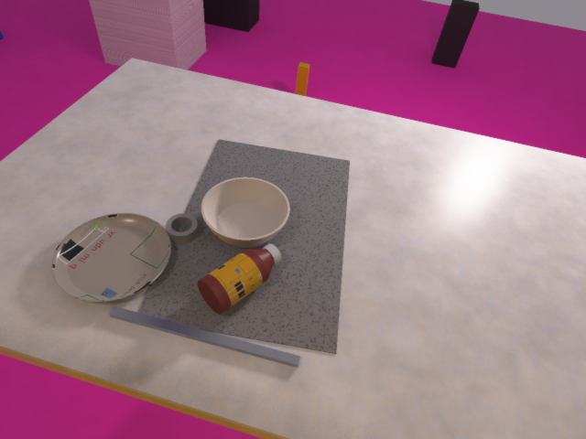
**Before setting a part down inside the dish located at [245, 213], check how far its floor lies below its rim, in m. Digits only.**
0.04

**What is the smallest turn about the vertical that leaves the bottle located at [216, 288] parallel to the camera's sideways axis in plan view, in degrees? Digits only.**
44

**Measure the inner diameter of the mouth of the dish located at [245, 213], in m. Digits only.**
0.13

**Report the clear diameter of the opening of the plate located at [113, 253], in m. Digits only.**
0.16

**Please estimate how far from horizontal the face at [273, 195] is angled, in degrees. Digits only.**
68

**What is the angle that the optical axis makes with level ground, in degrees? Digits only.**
47

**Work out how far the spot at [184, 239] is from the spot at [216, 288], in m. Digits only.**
0.14

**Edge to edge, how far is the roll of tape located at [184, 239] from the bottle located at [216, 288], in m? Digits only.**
0.09

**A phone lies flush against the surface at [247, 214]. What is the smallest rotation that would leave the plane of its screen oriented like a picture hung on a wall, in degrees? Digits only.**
90

